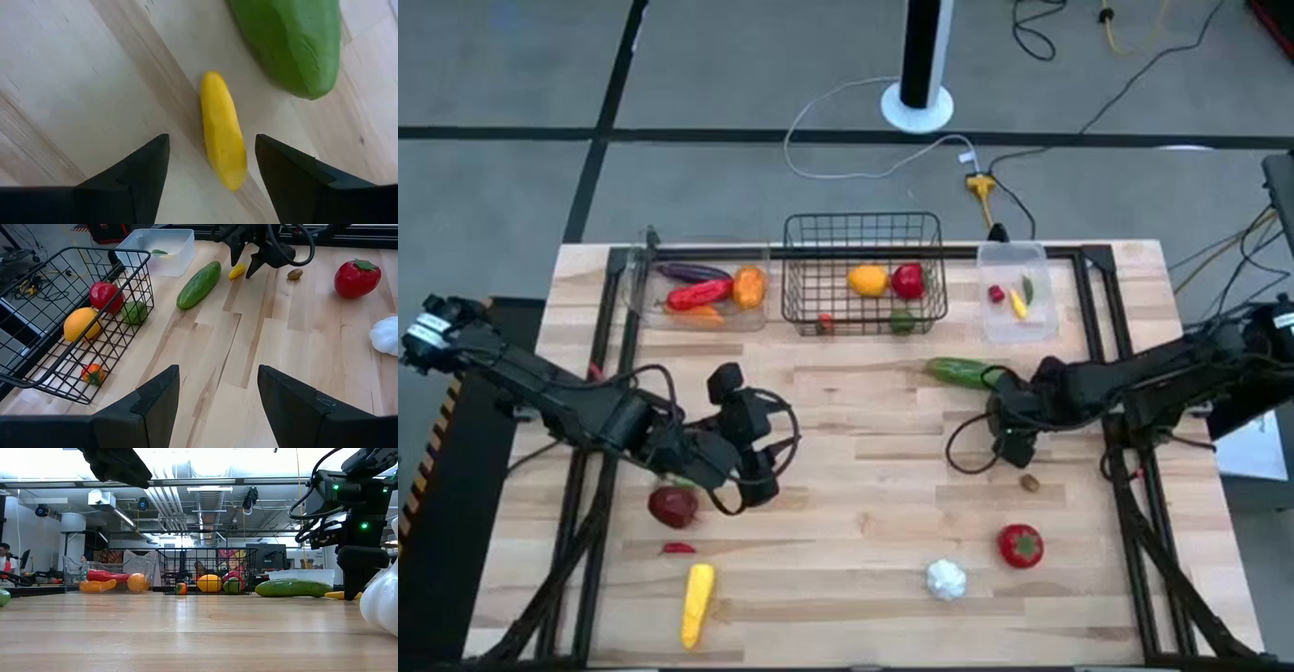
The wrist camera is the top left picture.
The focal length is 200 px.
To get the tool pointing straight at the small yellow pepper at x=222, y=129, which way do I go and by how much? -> 0.2 cm to the right, 1.2 cm up
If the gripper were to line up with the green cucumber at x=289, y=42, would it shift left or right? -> right
